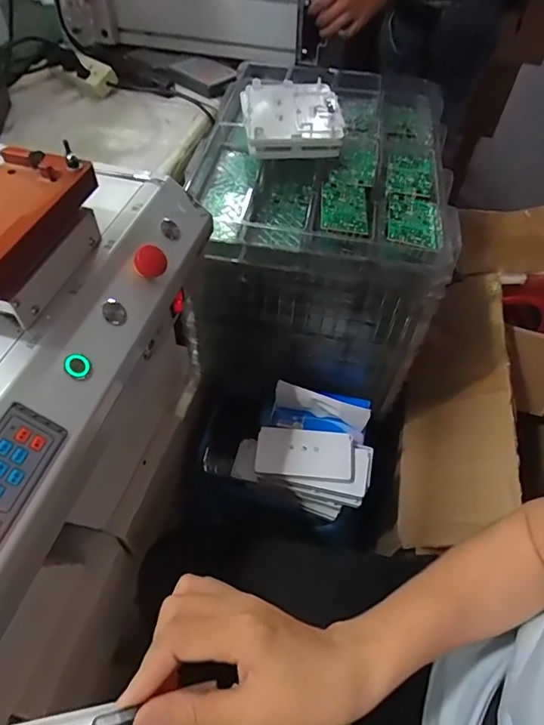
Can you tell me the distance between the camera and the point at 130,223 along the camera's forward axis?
0.440 m

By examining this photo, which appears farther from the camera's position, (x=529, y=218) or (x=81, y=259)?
(x=529, y=218)

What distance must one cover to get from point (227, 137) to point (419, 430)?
0.589m

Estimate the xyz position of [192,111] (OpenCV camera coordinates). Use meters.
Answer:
(-0.143, -0.452, 0.841)

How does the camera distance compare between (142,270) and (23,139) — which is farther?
(23,139)

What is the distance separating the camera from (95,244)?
1.362 feet

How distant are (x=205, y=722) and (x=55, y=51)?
101.8 centimetres

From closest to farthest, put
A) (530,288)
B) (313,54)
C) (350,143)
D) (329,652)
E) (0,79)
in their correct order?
(329,652) < (350,143) < (0,79) < (313,54) < (530,288)

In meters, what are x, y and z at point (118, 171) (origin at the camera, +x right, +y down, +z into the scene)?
(-0.162, -0.202, 0.493)

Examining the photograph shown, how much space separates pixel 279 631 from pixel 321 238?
42.9 cm

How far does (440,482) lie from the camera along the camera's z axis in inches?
30.98

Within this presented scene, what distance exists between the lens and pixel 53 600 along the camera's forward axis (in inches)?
26.40

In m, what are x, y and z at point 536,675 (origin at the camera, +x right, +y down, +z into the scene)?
(0.150, 0.178, 0.265)

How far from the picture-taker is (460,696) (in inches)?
15.82

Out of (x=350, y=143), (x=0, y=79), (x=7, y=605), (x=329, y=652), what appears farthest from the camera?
(x=0, y=79)

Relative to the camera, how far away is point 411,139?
0.751m

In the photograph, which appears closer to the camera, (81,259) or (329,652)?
(329,652)

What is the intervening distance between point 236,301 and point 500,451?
48.7 cm

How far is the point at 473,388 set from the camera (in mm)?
817

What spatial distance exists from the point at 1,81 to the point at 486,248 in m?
1.081

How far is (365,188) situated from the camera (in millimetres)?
630

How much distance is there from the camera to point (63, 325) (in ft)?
1.203

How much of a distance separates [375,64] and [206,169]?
711mm
